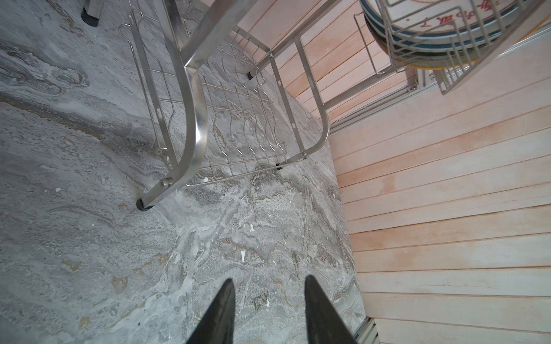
A straight line from the surface at (271,120) to the surface at (285,101) would be 8.9 centimeters long.
The distance from the camera to the surface at (108,150) comes out to 21.5 centimeters.
Of the surface at (273,121) and the surface at (404,301), the camera is farther from the surface at (404,301).
The 3D distance between the surface at (425,215) and the surface at (108,150) comes to 82.7 centimeters.
The surface at (425,215) sits 63.9 centimeters from the camera.
From the viewpoint of this photo, the surface at (285,101) is 42.4 centimeters away.
Looking through the camera, the surface at (271,120) is about 50.5 centimeters away.
From the lens, the surface at (318,278) is about 47.1 centimeters away.
